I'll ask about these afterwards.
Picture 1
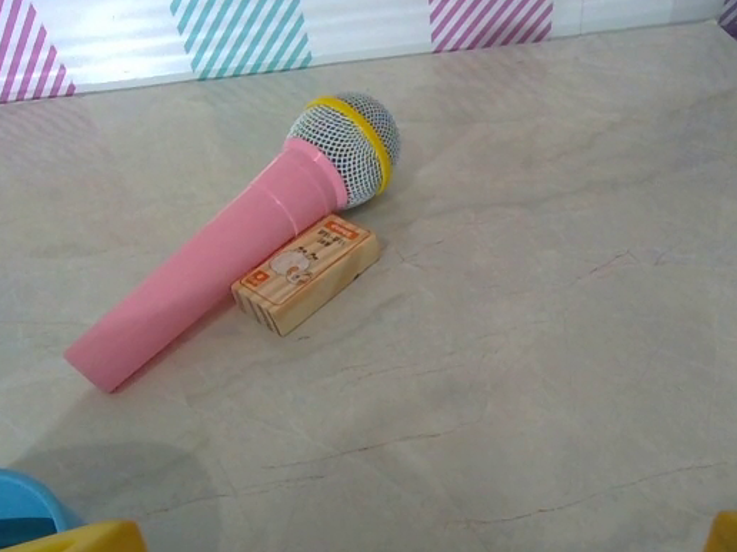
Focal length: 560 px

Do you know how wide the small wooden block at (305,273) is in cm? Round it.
approximately 3 centimeters
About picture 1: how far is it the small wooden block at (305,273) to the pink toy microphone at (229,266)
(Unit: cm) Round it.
approximately 3 centimeters
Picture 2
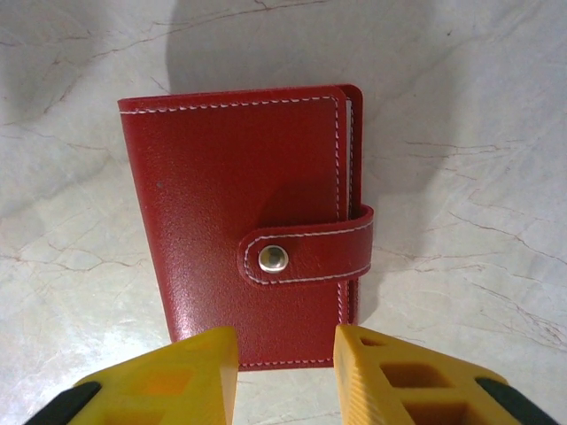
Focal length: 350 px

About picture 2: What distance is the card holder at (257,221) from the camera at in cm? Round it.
approximately 12 centimeters
